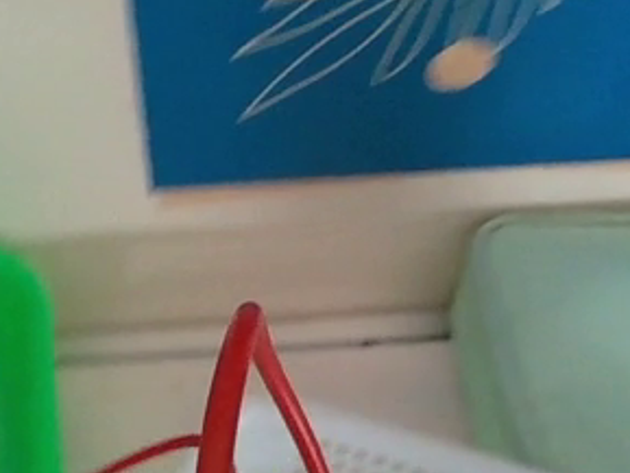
Let me know the depth of pixel (509, 88). (Unit: cm)
52.9 centimeters from the camera.

Check: pixel (493, 325) nearer than 43 centimeters to camera? Reply YES or NO.
NO

Is it more than 90 centimeters from the camera to pixel (561, 432)? Reply YES or NO.
NO

Pixel (376, 336) nearer to the lens than pixel (402, 27)? Reply YES or NO.
NO

From the viewpoint of this shot, is pixel (613, 127) under 40 centimeters away? Reply YES or NO.
NO

Report the point-to-point distance between pixel (509, 88) and pixel (493, 325). (Unit: cm)
About 14.6 centimeters apart.

How far is pixel (365, 164) from where the picture was taken? (Unit: cm)
I'd estimate 56.1 centimeters.

